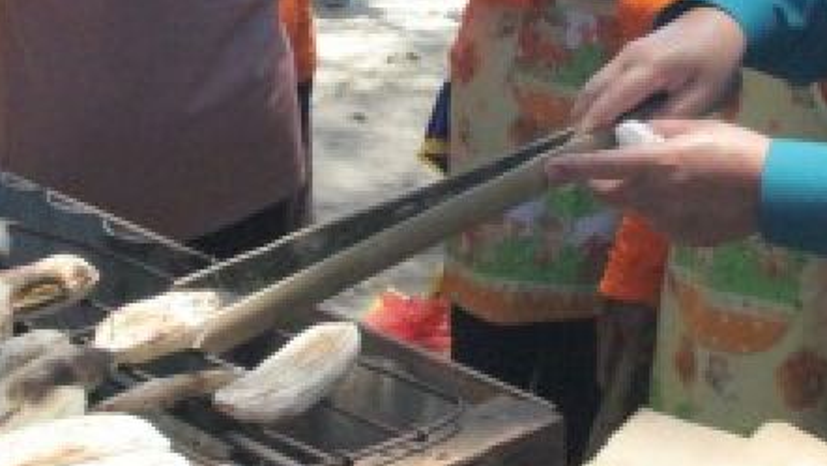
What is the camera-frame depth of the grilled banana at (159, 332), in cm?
215.0
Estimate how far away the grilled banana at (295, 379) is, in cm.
206.8
